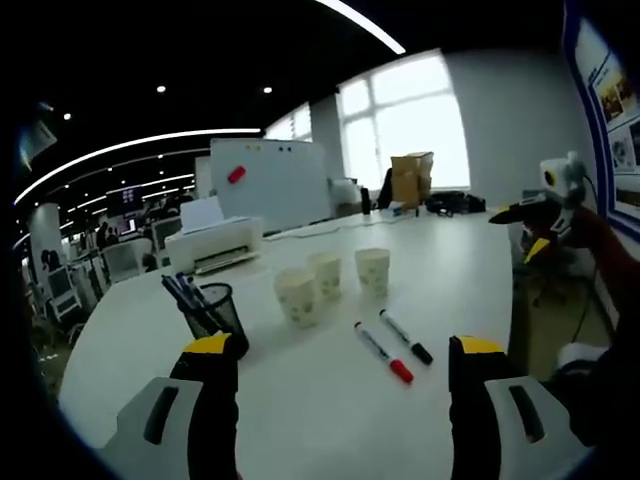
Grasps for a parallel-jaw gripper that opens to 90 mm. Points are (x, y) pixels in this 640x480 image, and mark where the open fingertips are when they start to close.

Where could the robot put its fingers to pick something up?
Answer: [[369, 356], [388, 348]]

